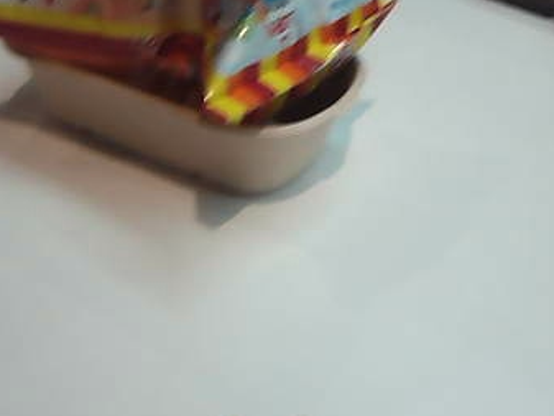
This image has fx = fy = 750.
- In this picture, how far from the camera is the bag at [186, 4]?
- 339 millimetres
- What distance is pixel [551, 375] from the camera at?
- 293 millimetres
- Give me the range from the camera to the box at [211, 143].
- 348 millimetres
- What distance separates pixel [245, 234] from the camera?
- 352 millimetres
- How far into the scene is pixel [500, 2], counting from the camera?
- 592 millimetres
- Who's closer to the camera, pixel [401, 387] or pixel [86, 15]?
- Pixel [401, 387]
